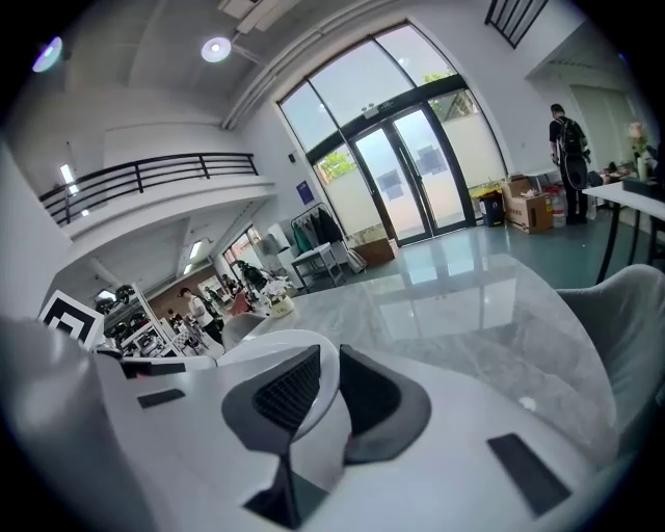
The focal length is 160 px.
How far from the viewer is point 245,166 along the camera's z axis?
304.3cm

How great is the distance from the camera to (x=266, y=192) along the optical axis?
10.400 feet

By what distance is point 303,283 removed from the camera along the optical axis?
2842 mm

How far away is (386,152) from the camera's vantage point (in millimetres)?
2467

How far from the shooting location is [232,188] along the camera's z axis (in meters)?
2.487

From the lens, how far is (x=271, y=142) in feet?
9.473

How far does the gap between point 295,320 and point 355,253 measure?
2.426 m

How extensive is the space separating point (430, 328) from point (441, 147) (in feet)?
10.776

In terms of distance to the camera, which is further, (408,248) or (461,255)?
(408,248)

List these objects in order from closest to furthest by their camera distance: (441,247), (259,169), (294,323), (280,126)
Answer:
(294,323) < (441,247) < (280,126) < (259,169)

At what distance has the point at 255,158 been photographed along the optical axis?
10.503 feet

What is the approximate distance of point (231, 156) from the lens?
8.996 ft

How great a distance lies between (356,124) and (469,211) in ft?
8.765

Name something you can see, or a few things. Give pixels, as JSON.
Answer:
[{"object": "dish", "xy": [265, 348]}]

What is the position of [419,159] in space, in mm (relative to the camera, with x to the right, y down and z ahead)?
(1558, -1973, 2284)

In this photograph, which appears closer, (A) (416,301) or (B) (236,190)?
(A) (416,301)

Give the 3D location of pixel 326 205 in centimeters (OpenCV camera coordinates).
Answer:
(-12.5, -131.6, 311.0)

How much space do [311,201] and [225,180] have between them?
1.726 m
